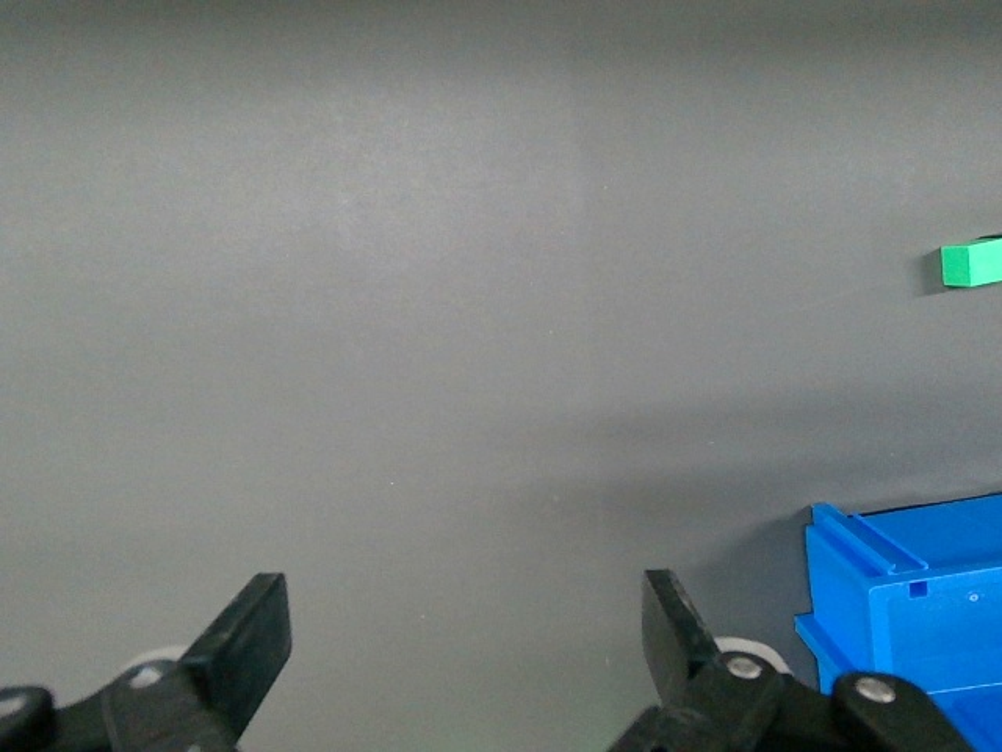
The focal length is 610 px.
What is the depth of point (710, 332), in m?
0.55
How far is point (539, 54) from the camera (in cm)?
51.4
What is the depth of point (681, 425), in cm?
57.0
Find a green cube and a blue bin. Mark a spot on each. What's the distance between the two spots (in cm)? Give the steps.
Green cube: pixel (973, 265), depth ≈ 50.9 cm
Blue bin: pixel (905, 580), depth ≈ 44.0 cm
Gap across the image ≈ 26.4 cm
Depth gap = 50.9 - 44.0 = 6.9 cm
Straight-line distance = √(gap across the image² + depth gap²) = √(26.4² + 6.9²) = 27.3 cm
